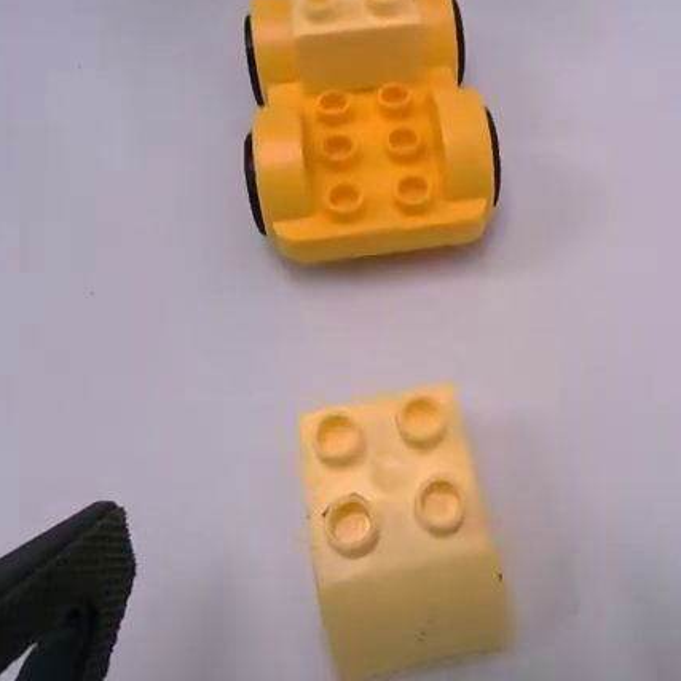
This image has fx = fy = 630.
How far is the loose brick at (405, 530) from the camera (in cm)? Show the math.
True size ≈ 3.2 cm
Edges: (311, 552), (486, 512)
Size in the image = √((486 − 311)² + (552 − 512)²) = 180 px
Distance = focal length × true size ÷ size in the image = 630 × 3.2 ÷ 180 = 11.2 cm
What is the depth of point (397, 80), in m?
0.166
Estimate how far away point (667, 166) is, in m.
0.180
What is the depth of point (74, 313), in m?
0.158
